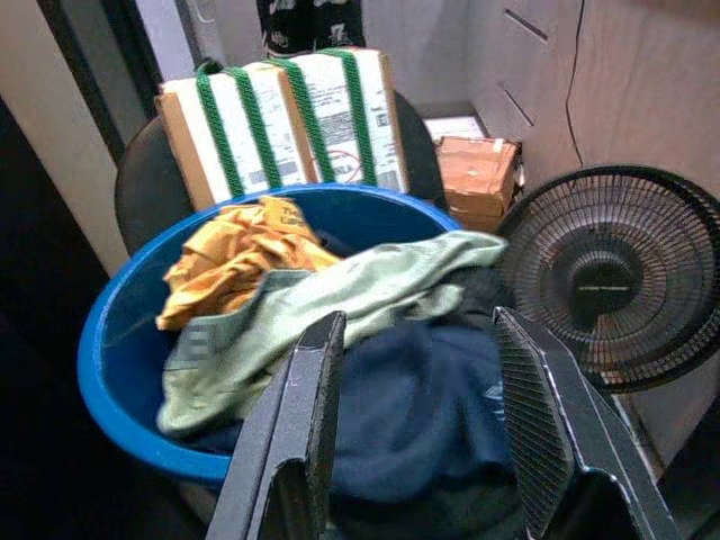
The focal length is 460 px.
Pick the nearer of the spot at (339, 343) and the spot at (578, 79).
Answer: spot at (339, 343)
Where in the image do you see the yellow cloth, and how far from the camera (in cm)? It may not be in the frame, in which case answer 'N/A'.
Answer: (231, 260), 40.3 cm
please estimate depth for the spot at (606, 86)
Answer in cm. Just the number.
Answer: 92.8
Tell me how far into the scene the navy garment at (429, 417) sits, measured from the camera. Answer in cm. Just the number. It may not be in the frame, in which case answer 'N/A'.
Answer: 22.0
